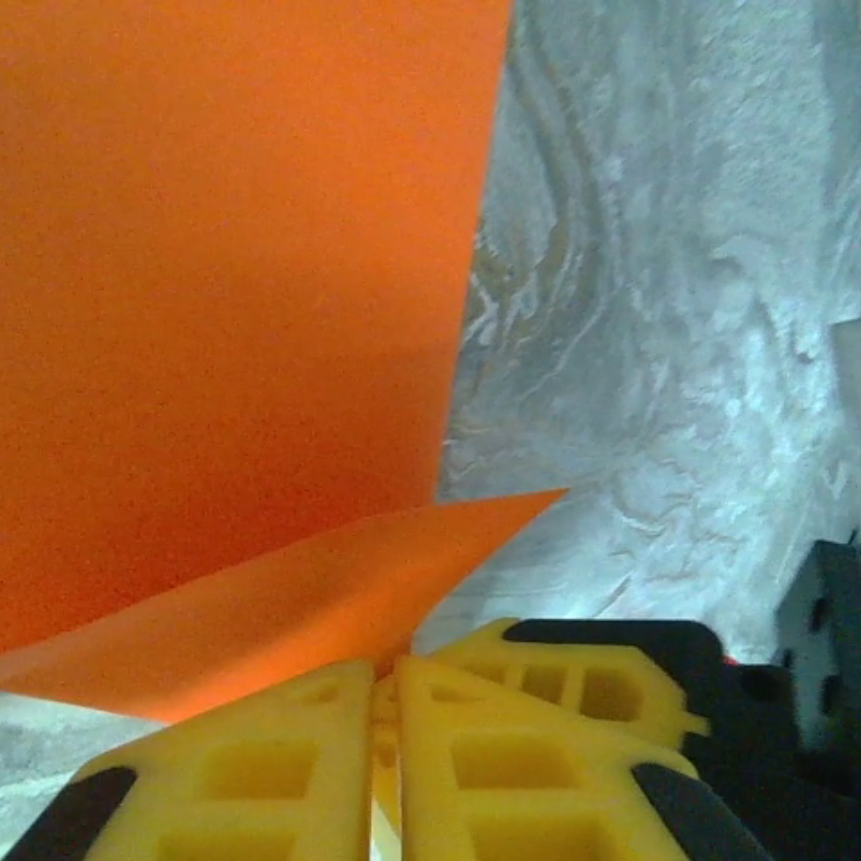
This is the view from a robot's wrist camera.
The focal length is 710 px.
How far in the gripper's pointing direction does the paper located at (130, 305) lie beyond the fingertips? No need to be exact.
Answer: Around 1 cm.
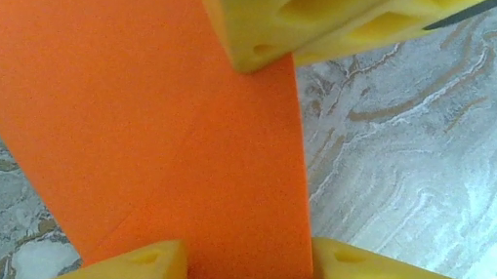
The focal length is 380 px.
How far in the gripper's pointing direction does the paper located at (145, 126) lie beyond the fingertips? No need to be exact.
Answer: Around 2 cm.
